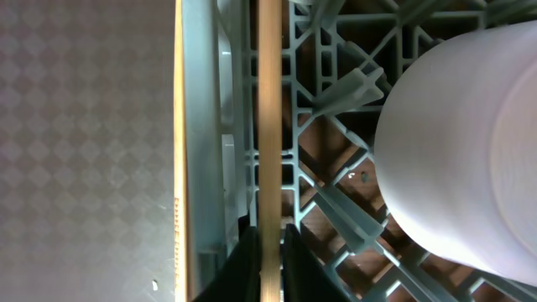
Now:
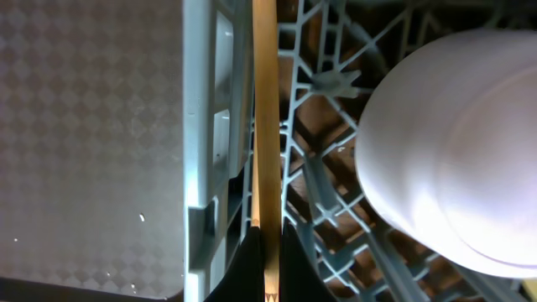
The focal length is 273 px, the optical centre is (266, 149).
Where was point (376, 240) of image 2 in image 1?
[409, 273]
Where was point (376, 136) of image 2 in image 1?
[401, 145]
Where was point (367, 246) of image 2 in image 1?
[399, 282]
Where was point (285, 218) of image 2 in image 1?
hidden
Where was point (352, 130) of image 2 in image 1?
[364, 151]
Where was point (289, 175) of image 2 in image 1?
[300, 210]
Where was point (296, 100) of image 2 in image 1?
[299, 126]
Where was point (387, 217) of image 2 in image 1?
[427, 240]
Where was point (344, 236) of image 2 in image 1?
[370, 276]
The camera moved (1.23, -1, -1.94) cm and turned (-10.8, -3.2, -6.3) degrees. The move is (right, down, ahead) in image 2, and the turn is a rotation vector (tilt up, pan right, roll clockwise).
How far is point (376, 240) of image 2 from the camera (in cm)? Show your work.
In image 1: (409, 273)
Lens distortion: small
Corrected for the turn = (409, 273) rotated by (10.8, 3.2, 6.3) degrees = (407, 233)
Disparity in x = 407 - 376 = 31 px
Pixels from centre = 407 - 266 = 141 px
Depth = (focal length * move right - pixels from centre * move ahead) / disparity = (273 * 1.23 - 141 * (-1.94)) / 31 = (335.79 - (-273.54)) / 31 = 609.33 / 31 = 19.7 cm
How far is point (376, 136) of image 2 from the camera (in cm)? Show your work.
In image 1: (401, 145)
Lens distortion: small
Corrected for the turn = (401, 145) rotated by (10.8, 3.2, 6.3) degrees = (425, 109)
Disparity in x = 425 - 376 = 49 px
Pixels from centre = 425 - 266 = 159 px
Depth = (focal length * move right - pixels from centre * move ahead) / disparity = (273 * 1.23 - 159 * (-1.94)) / 49 = (335.79 - (-308.46)) / 49 = 644.25 / 49 = 13.1 cm
